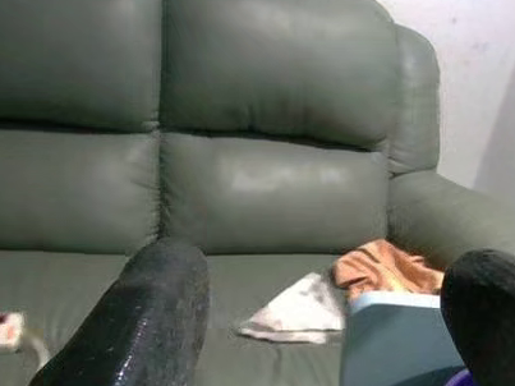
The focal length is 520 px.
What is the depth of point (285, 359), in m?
0.752
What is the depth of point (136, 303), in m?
0.073
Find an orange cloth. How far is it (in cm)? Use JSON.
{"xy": [385, 269], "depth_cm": 97.7}
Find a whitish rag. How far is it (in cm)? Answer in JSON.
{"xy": [292, 315], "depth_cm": 85.9}
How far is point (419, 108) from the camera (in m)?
1.207
